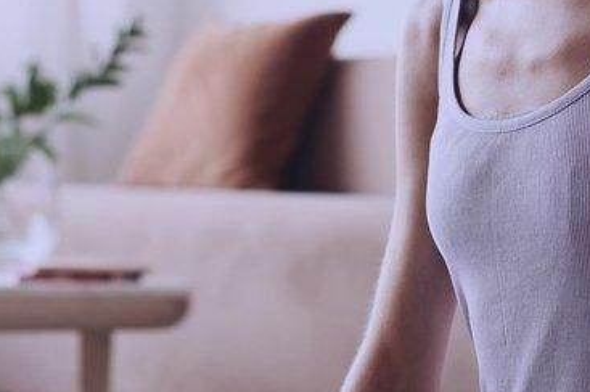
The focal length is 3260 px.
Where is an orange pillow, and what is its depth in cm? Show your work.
Position in the image: (233, 105)
Edge pixels: (135, 183), (348, 13)
Span in pixels = sqrt((348 - 135)**2 + (183 - 13)**2) = 273 px
Physical span ~ 41.7 cm
Distance from the camera = focal length * physical span / span in pixels = 3260 * 41.7 / 273 = 498.0 cm
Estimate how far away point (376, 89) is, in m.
4.899
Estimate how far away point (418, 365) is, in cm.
219.6
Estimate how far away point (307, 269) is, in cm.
425.8
